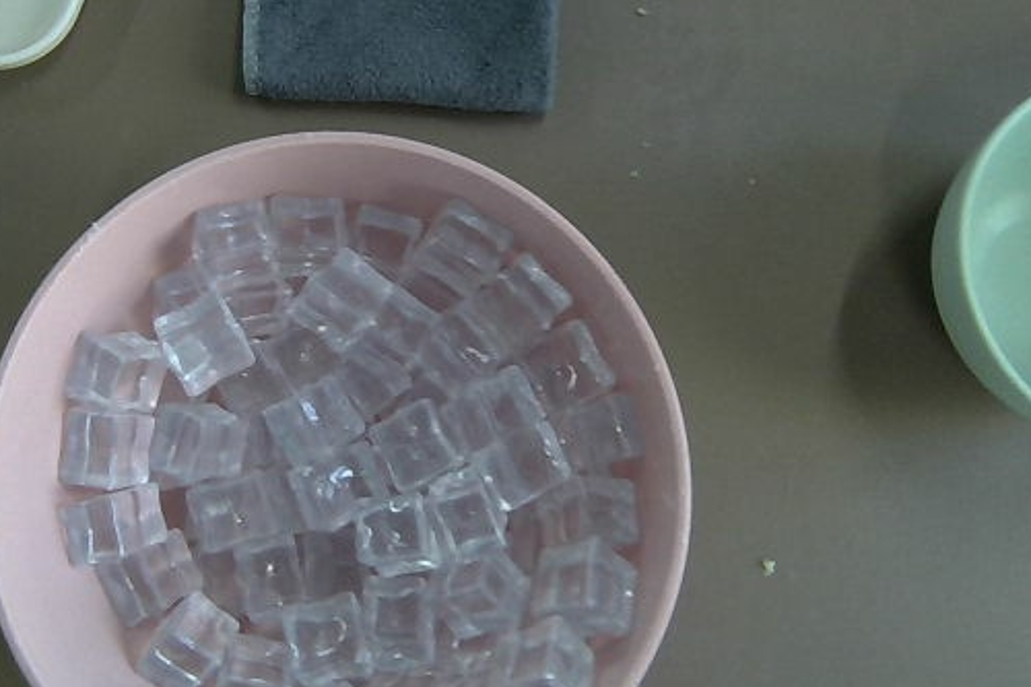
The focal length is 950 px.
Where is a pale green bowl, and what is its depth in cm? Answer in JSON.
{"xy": [1003, 242], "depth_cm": 36.5}
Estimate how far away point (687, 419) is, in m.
0.366
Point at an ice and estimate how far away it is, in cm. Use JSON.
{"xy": [182, 655], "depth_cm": 30.3}
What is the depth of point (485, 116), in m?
0.381
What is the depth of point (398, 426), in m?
0.312
